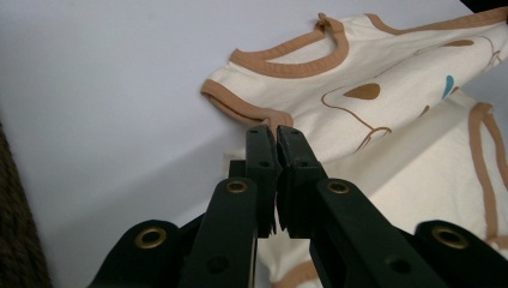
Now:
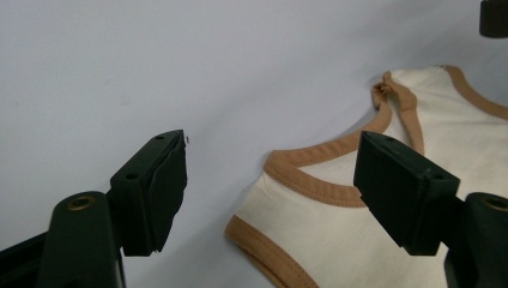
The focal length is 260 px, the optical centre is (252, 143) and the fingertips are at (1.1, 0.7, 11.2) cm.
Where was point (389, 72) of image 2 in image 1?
[324, 14]
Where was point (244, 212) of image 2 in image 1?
[214, 78]
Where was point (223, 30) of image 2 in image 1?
out of view
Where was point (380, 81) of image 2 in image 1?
[318, 18]
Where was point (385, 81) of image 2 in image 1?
[321, 17]
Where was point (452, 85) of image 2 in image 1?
[370, 22]
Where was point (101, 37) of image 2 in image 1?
out of view
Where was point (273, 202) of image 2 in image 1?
[234, 74]
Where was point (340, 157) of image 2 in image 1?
[284, 57]
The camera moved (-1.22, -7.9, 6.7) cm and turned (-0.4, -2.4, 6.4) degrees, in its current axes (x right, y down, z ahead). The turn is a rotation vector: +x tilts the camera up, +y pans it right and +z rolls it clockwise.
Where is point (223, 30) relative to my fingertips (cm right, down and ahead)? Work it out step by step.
Match in image 1: out of view, so can't triangulate
Depth ~ 20.6 cm
Right of the camera = (x - centre x) * depth / focal length = (223 - 252) * 20.6 / 260 = -2.3 cm
Down from the camera = (y - centre y) * depth / focal length = (30 - 143) * 20.6 / 260 = -9.0 cm
From the fingertips = (right, down, depth) - fingertips = (-2.3, -9.0, 20.6) - (1.1, 0.7, 11.2) = (-3.4, -9.7, 9.4) cm
Between the fingers? no
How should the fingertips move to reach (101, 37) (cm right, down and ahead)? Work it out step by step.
Match in image 1: out of view, so can't triangulate
Depth ~ 18.8 cm
Right of the camera ~ -11.1 cm
Down from the camera ~ -7.7 cm
From the fingertips = (right, down, depth) - fingertips = (-11.1, -7.7, 18.8) - (1.1, 0.7, 11.2) = (-12.2, -8.4, 7.6) cm
Between the fingers? no
